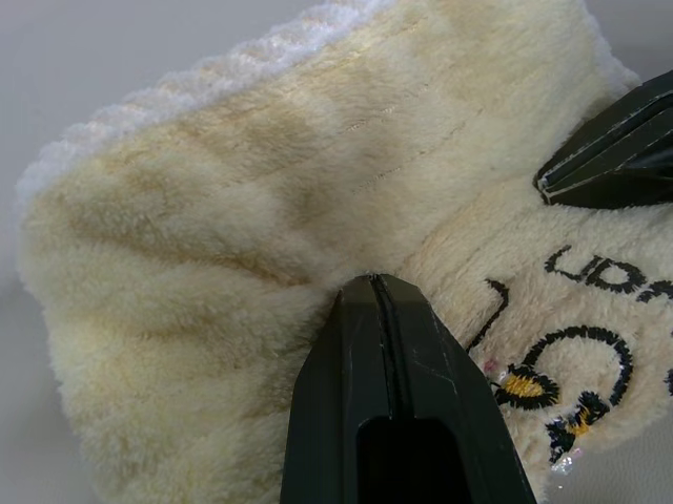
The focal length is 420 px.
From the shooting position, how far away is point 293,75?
0.277ft

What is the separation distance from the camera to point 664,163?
0.096m

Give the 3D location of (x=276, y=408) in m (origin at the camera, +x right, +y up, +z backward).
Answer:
(-0.012, -0.030, -0.079)

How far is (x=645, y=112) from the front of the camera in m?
0.103

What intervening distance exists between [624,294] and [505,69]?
63 mm

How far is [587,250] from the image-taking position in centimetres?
10.0

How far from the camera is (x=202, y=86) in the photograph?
0.081 metres

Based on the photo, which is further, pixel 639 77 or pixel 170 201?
pixel 639 77

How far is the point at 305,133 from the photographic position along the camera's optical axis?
8.6cm

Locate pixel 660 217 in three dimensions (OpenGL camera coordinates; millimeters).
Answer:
(81, 9, -103)

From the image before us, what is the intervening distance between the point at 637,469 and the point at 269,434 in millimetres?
74

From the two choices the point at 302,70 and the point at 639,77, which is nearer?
the point at 302,70

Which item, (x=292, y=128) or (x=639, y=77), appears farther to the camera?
(x=639, y=77)

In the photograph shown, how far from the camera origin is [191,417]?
75 mm

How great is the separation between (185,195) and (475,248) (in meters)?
0.067

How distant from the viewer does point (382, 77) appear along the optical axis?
92 millimetres

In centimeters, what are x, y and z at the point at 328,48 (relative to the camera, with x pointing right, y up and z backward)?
(-0.2, 4.4, -8.7)

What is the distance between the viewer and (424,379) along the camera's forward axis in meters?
0.063

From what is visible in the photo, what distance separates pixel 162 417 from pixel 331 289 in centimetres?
4.1

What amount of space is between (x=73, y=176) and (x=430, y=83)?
0.079 metres
